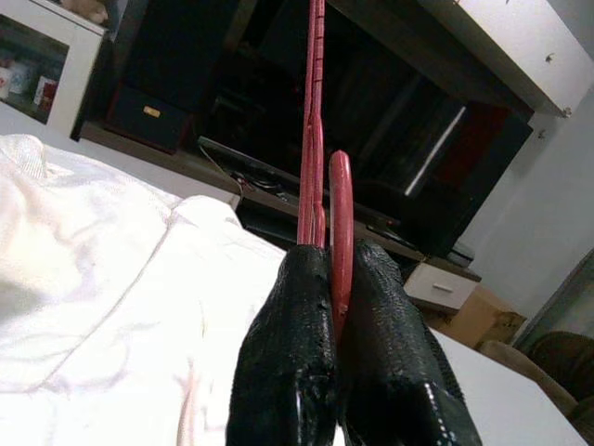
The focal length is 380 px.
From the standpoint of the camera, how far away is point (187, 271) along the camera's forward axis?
38.3 cm

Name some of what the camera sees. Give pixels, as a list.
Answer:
- thin red hanger (314, 111)

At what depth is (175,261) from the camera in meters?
0.386

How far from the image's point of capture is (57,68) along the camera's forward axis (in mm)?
1150

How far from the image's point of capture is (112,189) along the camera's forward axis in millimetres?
466

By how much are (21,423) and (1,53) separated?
1.312 metres

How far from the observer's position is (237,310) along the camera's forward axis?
0.400 meters

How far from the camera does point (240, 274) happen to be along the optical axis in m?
0.469

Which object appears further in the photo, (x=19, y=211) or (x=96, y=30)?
(x=96, y=30)

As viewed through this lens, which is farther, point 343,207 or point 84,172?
point 84,172

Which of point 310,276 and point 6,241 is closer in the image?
point 310,276

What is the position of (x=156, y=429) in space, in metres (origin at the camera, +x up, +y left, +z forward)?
(-0.124, 0.083, 0.219)

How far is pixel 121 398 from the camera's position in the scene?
0.729 feet

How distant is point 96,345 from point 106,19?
1.302 meters

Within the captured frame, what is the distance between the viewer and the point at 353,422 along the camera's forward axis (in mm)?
61

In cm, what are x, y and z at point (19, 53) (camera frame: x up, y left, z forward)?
(49.6, 83.3, 111.9)

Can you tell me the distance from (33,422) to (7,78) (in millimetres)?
1310

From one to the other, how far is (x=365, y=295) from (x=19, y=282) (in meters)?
0.319
